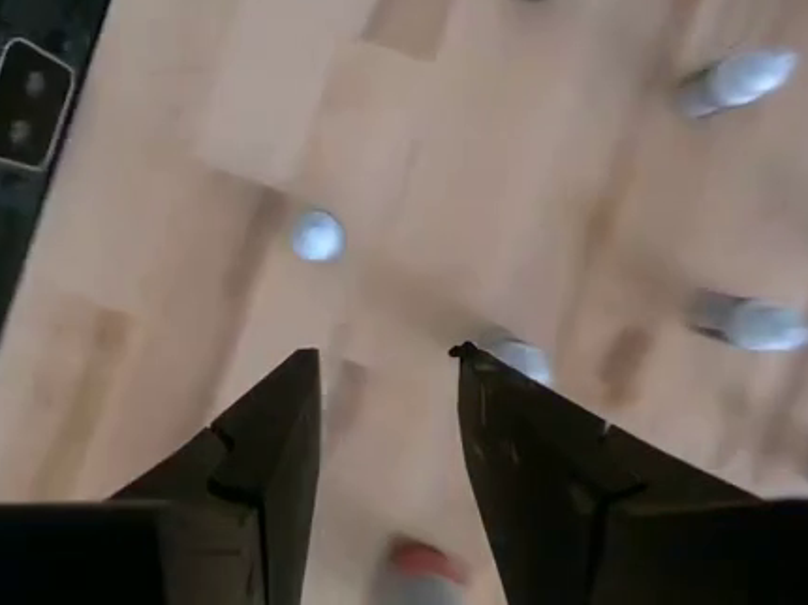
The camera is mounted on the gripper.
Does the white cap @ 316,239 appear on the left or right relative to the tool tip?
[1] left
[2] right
[1] left
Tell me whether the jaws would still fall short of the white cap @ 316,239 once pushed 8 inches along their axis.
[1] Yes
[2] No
[2] No
